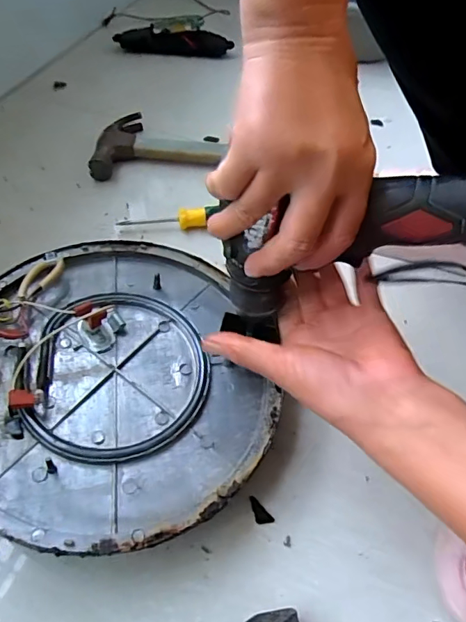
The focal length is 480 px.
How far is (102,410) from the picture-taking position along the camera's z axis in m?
0.38

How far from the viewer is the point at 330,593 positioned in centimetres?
35.5

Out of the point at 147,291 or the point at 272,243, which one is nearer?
the point at 272,243

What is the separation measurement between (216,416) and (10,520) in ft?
0.53

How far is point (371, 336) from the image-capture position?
298 mm

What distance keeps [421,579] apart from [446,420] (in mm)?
184

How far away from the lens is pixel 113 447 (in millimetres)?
365

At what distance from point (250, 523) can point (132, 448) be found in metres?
0.11

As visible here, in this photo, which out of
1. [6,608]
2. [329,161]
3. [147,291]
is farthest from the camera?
[147,291]

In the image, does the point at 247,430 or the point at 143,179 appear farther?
the point at 143,179

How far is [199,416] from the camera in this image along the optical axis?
0.39 metres

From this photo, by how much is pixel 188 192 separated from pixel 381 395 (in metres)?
0.42

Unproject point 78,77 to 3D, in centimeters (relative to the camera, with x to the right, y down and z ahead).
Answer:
(-25.3, -38.1, 77.0)

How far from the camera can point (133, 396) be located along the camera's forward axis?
39.5 cm

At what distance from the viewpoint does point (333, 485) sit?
1.302 ft

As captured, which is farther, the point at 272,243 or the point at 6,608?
the point at 6,608

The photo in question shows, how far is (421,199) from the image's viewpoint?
0.858ft

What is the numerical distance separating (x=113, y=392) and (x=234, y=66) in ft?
2.19

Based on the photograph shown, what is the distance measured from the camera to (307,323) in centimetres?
34.0

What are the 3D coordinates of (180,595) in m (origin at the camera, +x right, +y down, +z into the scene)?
(-0.037, 0.202, 0.344)

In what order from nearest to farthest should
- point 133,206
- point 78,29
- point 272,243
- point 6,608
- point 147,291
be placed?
point 272,243
point 6,608
point 147,291
point 133,206
point 78,29

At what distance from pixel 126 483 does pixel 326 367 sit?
0.18 meters

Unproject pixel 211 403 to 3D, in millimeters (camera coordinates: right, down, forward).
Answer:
(-18, 77, 398)
